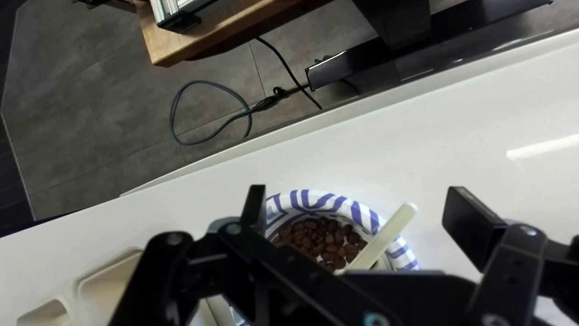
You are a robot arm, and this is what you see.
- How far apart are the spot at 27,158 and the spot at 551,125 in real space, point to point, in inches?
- About 99.8 inches.
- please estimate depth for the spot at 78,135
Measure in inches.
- I'd estimate 70.0 inches.
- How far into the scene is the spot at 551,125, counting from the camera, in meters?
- I'd say 0.194 meters.
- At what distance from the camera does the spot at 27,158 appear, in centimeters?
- About 202.0 centimeters.
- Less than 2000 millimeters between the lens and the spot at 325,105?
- Yes
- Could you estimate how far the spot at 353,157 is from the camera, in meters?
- Looks like 0.244 meters.
